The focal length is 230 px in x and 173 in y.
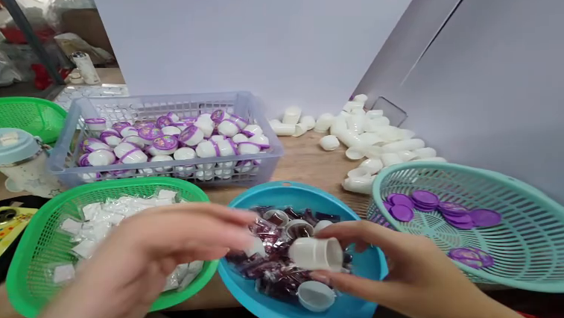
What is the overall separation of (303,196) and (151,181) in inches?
10.76

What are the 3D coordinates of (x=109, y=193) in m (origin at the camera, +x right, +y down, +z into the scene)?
(-0.304, 0.074, 0.349)

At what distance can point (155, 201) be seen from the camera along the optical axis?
369 millimetres

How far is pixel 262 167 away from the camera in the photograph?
0.49m

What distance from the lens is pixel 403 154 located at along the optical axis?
695mm

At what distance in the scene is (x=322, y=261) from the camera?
0.709 feet

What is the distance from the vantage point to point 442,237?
1.712 ft

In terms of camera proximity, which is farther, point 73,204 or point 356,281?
point 73,204

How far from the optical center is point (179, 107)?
1.902 ft

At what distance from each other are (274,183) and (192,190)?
0.14 metres

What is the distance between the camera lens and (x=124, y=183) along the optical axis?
0.36 metres

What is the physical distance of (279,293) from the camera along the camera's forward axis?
0.31 m

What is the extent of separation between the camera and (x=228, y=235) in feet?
0.25

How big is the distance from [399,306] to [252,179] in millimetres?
371

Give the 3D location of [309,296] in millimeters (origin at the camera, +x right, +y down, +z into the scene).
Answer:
(40, 242, 298)

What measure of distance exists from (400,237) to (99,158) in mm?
448

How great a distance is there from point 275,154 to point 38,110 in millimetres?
651

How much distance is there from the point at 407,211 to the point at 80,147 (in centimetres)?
70.8

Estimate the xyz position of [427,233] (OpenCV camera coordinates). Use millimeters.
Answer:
(276, 197, 527)
